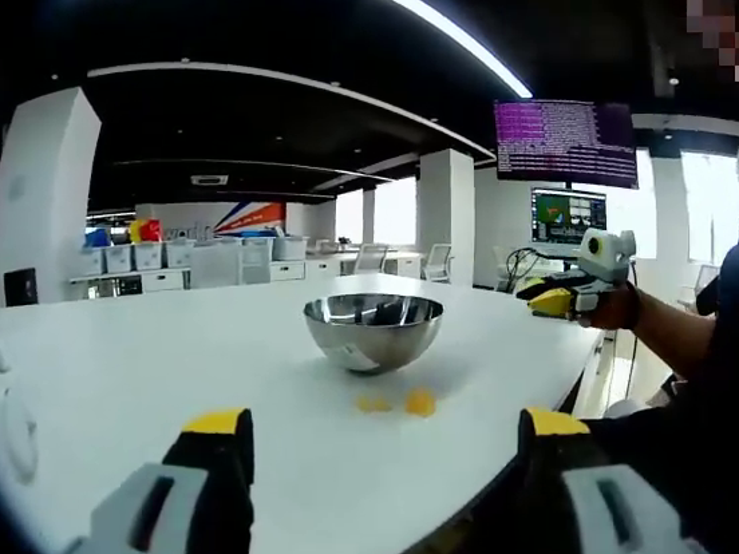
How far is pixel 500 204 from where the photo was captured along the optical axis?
15.274 ft

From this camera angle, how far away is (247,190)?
19.949 ft

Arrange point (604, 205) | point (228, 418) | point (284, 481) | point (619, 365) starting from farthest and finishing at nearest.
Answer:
point (619, 365) > point (604, 205) > point (284, 481) > point (228, 418)

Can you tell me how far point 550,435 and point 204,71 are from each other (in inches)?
134.96

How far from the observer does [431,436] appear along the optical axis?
9.34 inches

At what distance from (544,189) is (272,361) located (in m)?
1.09

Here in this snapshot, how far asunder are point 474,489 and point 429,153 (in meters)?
5.44

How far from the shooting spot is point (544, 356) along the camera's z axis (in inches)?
15.58

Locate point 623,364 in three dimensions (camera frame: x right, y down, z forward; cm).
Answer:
(219.1, 77.1, 162.2)

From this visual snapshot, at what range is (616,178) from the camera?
0.72 m

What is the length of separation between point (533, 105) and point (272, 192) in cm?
620.3

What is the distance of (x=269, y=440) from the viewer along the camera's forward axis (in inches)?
8.87

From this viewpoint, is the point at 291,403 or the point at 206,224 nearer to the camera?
the point at 291,403

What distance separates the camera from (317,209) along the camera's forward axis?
6313 mm

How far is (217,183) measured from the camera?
565.0cm

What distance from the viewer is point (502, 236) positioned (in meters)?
4.65

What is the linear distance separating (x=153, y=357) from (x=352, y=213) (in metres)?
5.82

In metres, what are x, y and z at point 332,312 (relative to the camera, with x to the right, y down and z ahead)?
(-0.058, 0.055, 0.437)

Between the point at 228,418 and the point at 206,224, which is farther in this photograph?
the point at 206,224

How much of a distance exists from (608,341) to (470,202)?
134.11 inches

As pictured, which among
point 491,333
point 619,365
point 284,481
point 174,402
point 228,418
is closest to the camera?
point 228,418

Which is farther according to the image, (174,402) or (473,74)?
(473,74)

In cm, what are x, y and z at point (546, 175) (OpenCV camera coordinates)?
(67.7, -39.4, 88.4)
